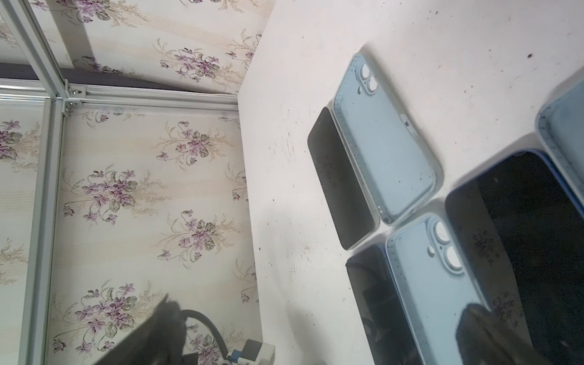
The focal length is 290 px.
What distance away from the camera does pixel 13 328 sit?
0.585m

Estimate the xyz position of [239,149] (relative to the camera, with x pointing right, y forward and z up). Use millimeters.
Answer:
(-140, 813, 89)

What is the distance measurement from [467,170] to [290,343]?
432 mm

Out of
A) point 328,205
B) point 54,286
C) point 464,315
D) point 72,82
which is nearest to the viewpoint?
point 464,315

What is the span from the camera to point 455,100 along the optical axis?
0.190m

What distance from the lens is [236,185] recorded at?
2.587 ft

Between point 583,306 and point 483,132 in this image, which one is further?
point 483,132

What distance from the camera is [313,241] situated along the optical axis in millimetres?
408

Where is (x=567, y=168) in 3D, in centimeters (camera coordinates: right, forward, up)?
(13.7, 13.1, 0.6)

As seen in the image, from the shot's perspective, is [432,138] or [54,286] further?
[54,286]

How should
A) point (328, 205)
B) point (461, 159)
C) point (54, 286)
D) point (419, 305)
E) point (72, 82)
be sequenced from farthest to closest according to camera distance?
point (72, 82), point (54, 286), point (328, 205), point (419, 305), point (461, 159)

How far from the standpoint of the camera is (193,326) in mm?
680

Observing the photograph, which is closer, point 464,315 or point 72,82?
point 464,315

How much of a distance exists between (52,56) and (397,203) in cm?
66.9

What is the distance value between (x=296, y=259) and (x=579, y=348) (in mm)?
356

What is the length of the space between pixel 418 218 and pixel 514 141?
8.5 cm

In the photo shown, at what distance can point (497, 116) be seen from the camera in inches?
6.49

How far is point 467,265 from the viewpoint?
184 mm

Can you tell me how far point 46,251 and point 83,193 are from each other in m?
0.122

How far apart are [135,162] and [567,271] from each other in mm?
771

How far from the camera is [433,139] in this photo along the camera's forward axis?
0.210 m

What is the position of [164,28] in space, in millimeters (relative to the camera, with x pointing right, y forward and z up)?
(-260, 596, 300)

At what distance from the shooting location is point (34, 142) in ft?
2.142
